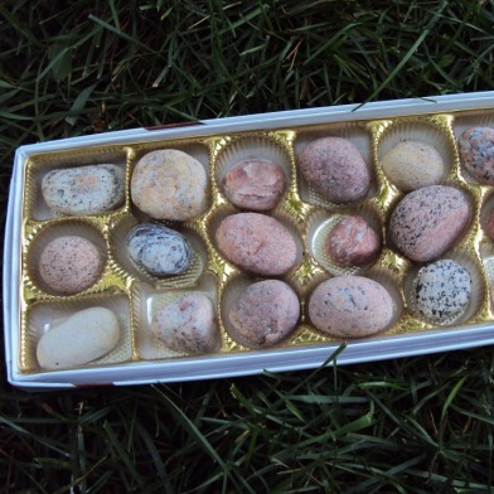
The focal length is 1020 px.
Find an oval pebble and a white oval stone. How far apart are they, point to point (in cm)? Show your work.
Oval pebble: at (350, 306), depth ≈ 40.7 cm
White oval stone: at (78, 339), depth ≈ 41.4 cm
Gap in the image plane ≈ 11.2 cm
Depth gap = 41.4 − 40.7 = 0.7 cm
Straight-line distance = √(gap in the image plane² + depth gap²) = √(11.2² + 0.7²) = 11.2 cm
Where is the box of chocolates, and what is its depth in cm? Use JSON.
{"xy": [332, 235], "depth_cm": 42.7}
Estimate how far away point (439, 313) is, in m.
0.417
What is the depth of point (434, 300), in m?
0.416
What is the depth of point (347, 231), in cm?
42.3
